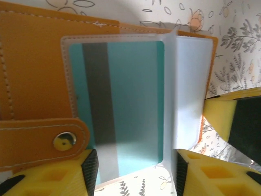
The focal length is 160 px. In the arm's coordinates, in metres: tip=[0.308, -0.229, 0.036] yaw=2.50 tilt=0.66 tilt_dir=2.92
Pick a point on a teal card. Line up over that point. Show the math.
Teal card: at (134, 102)
Going straight down, the gripper lands at: (123, 147)
Offset right in the picture ≈ 0.008 m
Offset up in the picture ≈ 0.029 m
Picture right, in the arm's axes = (cos(yaw), sin(yaw)) = (cos(2.50), sin(2.50)) = (-0.801, 0.598)
Picture up, in the arm's axes = (-sin(yaw), cos(yaw)) = (-0.598, -0.801)
Move = offset right · picture right + offset up · picture up = 0.008 · (-0.801, 0.598) + 0.029 · (-0.598, -0.801) = (-0.024, -0.018) m
Goal = tip + move = (0.308, -0.229) + (-0.024, -0.018) = (0.284, -0.247) m
Length of the move = √((-0.024)² + (-0.018)²) = 0.030 m
Lined up before the move (within 0.02 m)? 0.030 ≥ 0.02, so no
